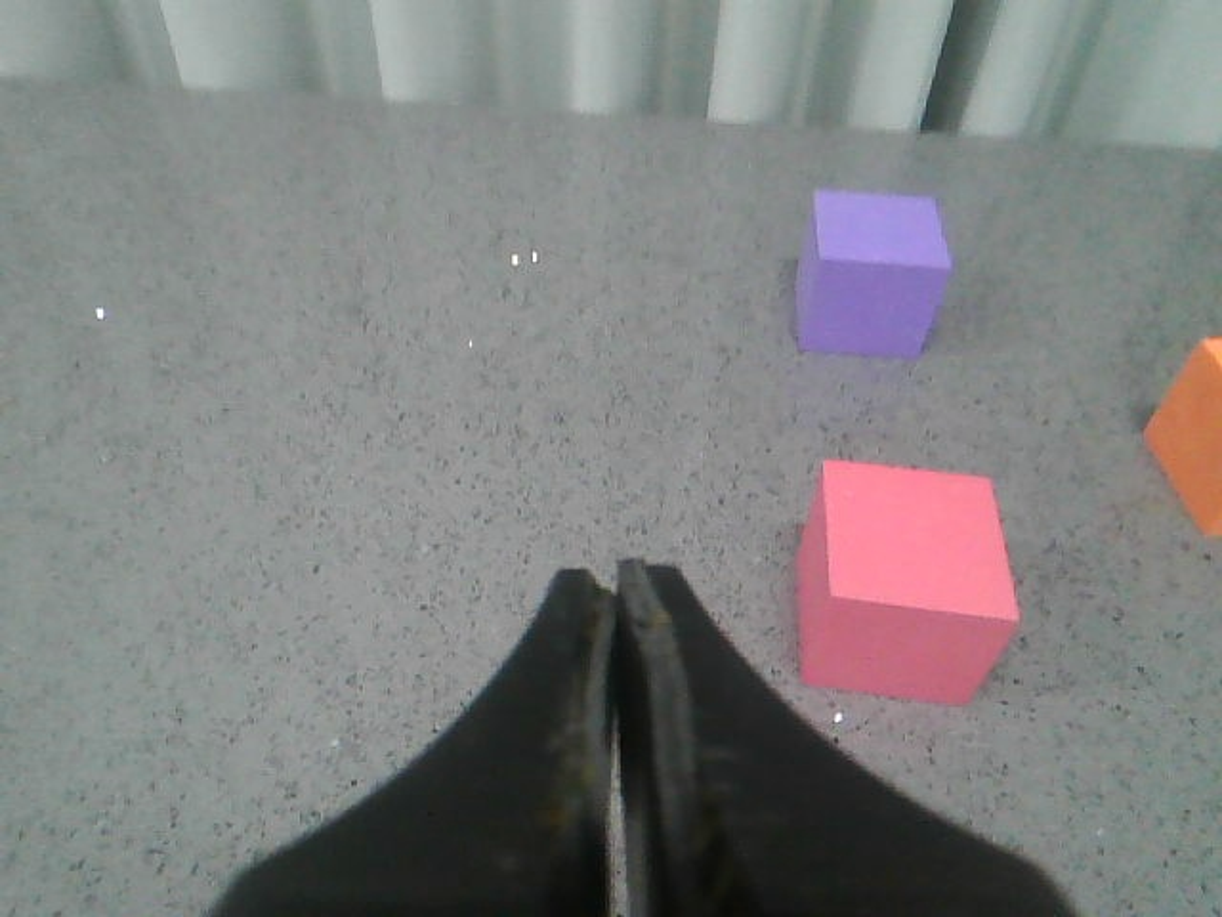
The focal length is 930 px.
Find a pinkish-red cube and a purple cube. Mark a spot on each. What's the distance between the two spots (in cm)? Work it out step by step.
Pinkish-red cube: at (905, 583), depth ~ 31.0 cm
Purple cube: at (875, 258), depth ~ 44.1 cm
Gap in the image plane ~ 13.2 cm
Depth gap = 44.1 - 31.0 = 13.1 cm
Straight-line distance = sqrt(gap in the image plane**2 + depth gap**2) = sqrt(13.2**2 + 13.1**2) = 18.6 cm
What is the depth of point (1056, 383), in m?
0.471
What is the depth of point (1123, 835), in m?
0.314
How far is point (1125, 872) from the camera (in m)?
0.306
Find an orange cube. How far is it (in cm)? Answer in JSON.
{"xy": [1186, 425], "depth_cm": 41.4}
